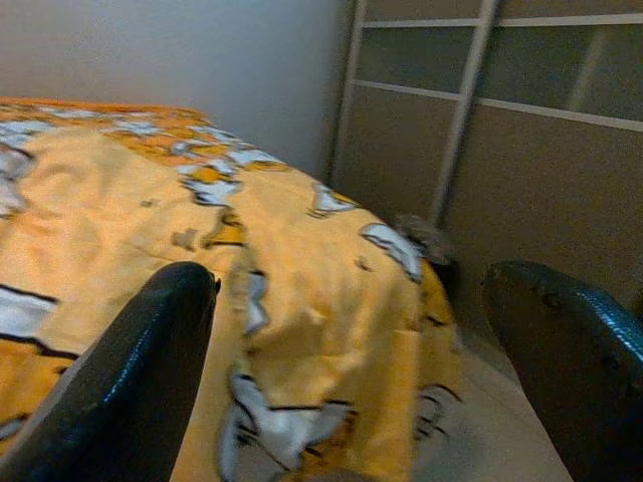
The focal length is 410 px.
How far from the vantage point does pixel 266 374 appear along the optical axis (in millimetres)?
472

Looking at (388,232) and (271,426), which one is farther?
(388,232)

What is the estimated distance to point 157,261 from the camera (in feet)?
1.448

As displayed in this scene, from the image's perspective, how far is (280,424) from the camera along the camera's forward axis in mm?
474

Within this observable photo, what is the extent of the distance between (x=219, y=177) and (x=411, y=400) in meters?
0.502

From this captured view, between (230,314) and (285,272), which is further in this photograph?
(285,272)

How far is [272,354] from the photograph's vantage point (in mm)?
472

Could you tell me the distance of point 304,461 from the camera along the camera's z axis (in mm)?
522

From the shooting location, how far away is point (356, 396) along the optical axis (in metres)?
0.545

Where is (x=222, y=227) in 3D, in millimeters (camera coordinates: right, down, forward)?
(-116, -13, 482)

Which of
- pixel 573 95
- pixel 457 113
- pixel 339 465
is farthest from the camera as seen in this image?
pixel 457 113

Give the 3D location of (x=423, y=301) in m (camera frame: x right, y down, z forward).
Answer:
(0.154, 0.096, 0.614)

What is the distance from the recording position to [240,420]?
0.446m

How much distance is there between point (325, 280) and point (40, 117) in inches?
39.77

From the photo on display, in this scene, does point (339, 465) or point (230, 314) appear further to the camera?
point (339, 465)

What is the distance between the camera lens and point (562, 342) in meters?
0.074

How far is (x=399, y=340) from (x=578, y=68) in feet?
2.980

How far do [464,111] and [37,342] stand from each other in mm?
1262

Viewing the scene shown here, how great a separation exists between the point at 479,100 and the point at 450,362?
0.890m

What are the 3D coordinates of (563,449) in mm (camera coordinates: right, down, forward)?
(45, 39, 76)

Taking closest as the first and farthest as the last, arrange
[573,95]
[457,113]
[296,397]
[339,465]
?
[296,397] → [339,465] → [573,95] → [457,113]

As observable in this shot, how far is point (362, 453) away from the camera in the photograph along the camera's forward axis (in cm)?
58.7

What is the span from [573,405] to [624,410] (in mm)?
11
